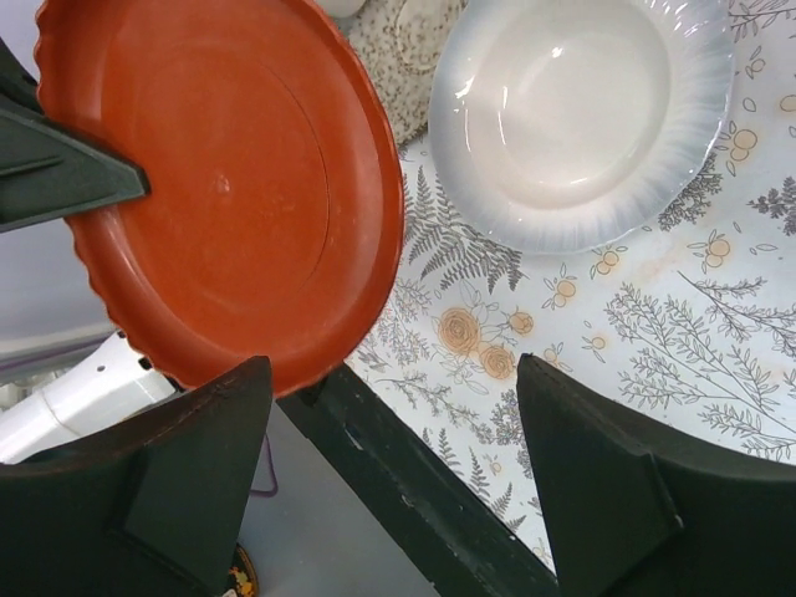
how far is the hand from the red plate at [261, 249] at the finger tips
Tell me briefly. Estimated at 82 mm.
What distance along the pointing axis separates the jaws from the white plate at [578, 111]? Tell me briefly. Looks like 209 mm.
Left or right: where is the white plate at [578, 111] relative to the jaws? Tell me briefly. Confirmed: right.
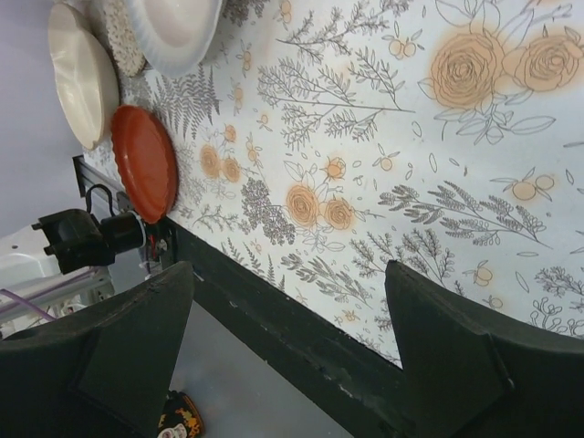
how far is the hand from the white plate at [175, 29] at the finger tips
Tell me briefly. Estimated at 327 mm.
